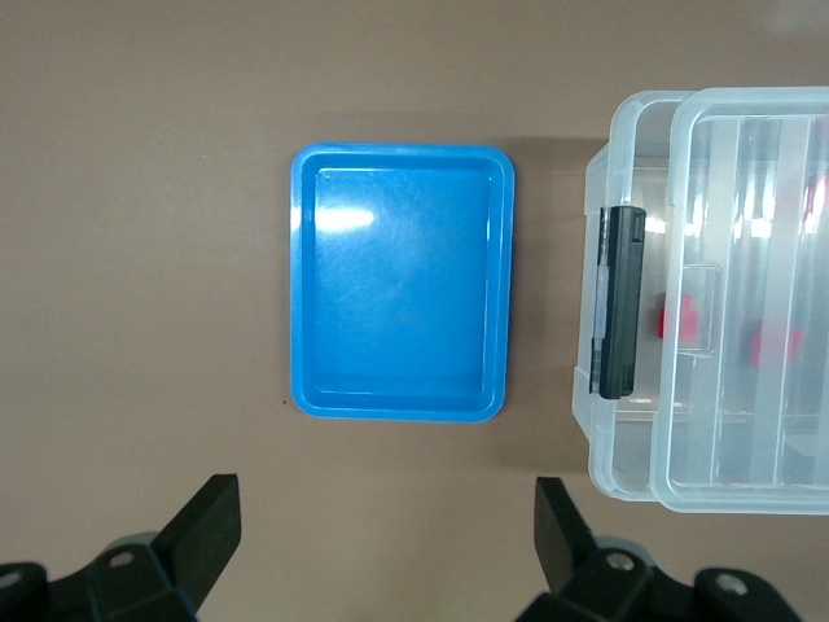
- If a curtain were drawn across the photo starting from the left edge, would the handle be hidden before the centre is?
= no
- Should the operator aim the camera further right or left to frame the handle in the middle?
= right
